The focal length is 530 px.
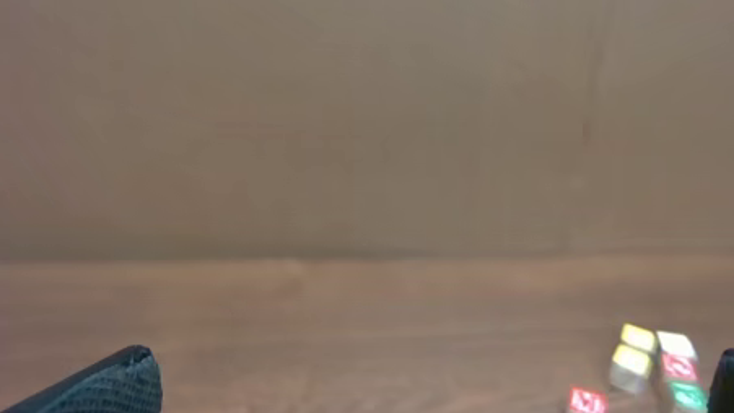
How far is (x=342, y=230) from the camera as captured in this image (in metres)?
0.735

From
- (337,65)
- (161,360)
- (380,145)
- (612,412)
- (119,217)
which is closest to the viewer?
(612,412)

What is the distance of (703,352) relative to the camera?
0.564 m

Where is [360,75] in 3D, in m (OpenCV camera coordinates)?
(-0.007, -0.158, 0.640)

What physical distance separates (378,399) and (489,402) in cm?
10.8

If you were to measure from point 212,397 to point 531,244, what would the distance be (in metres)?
0.457

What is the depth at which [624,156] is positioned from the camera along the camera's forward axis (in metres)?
0.683

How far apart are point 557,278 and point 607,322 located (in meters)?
0.096

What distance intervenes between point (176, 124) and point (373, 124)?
0.241 meters

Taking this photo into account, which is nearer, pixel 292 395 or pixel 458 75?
pixel 292 395

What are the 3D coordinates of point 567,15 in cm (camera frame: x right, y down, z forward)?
(23.9, -22.9, 60.3)

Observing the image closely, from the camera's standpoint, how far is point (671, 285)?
677mm

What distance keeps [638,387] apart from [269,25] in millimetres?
560

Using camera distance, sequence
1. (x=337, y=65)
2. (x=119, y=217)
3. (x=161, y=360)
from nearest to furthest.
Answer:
1. (x=161, y=360)
2. (x=337, y=65)
3. (x=119, y=217)

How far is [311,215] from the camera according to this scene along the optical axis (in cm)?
72.6

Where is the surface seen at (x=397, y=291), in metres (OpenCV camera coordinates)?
(0.040, 0.108, 0.673)

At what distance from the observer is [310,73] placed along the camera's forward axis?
2.103 ft

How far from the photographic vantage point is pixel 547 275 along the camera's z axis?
2.294 feet

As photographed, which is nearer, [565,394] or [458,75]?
[565,394]

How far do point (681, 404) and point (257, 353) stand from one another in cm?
42.1

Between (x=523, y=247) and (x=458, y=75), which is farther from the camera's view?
(x=523, y=247)

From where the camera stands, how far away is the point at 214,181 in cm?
70.8

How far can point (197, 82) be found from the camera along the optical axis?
0.651m
